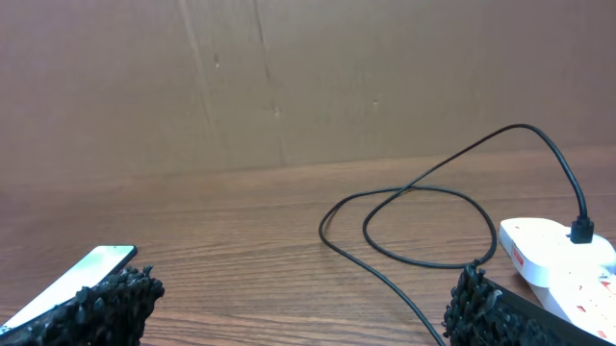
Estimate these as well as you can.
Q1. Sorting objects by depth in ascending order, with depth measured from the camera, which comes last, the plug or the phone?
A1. the phone

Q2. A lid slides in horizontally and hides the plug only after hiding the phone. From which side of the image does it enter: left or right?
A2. left

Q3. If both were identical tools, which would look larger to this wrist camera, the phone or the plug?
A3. the plug

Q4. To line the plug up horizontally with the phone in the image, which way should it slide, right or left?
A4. left

